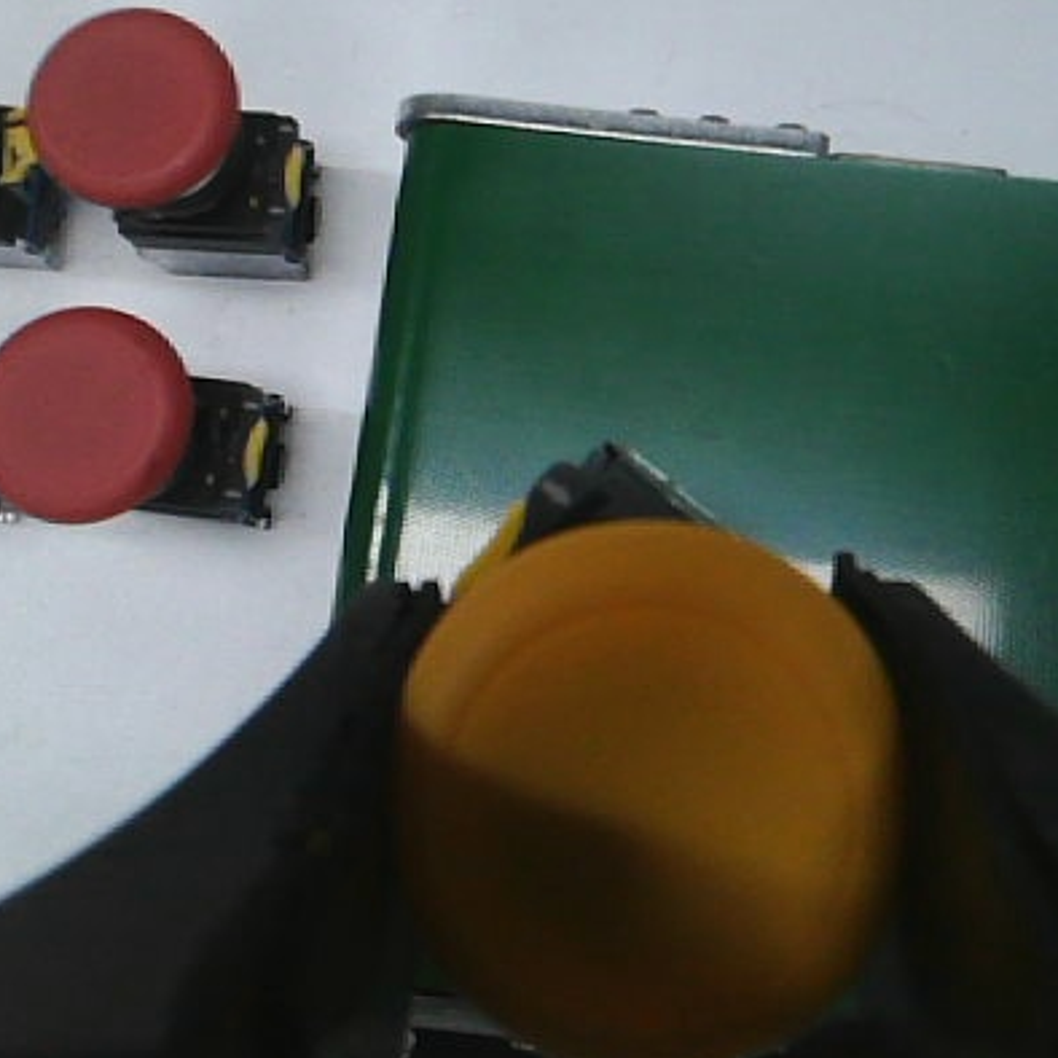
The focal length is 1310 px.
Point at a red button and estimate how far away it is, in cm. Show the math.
Pixel: (81, 401)
Edge pixels: (80, 310), (80, 522)
Size in pixels = 522 − 310 = 212 px
True size ≈ 3.7 cm
Distance from the camera = focal length × true size ÷ size in pixels = 1310 × 3.7 ÷ 212 = 22.9 cm
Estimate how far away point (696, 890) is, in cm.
9.5
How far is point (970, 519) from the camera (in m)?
0.231
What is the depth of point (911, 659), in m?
0.106
